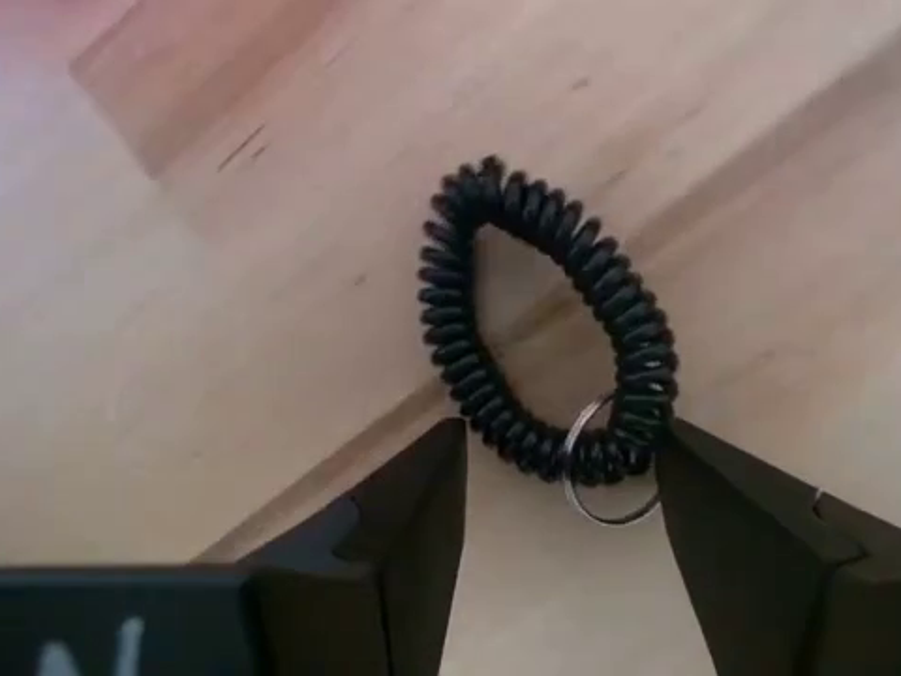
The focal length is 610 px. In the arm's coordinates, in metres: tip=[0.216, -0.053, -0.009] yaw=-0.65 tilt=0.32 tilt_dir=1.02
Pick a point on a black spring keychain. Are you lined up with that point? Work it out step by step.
Black spring keychain: pixel (582, 457)
Going straight down, the gripper lands at: (566, 448)
Error right in the picture ≈ 0.002 m
Error up in the picture ≈ -0.001 m
Picture right, in the arm's axes = (cos(yaw), sin(yaw)) = (cos(-0.65), sin(-0.65)) = (0.796, -0.605)
Picture up, in the arm's axes = (-sin(yaw), cos(yaw)) = (0.605, 0.796)
Move = error right × picture right + error up × picture up = 0.002 × (0.796, -0.605) + (-0.001) × (0.605, 0.796) = (0.001, -0.002) m
Goal = tip + move = (0.216, -0.053) + (0.001, -0.002) = (0.217, -0.055) m
Length of the move = √(0.001² + (-0.002)²) = 0.002 m
Lined up (within 0.02 m)? 0.002 < 0.02, so yes
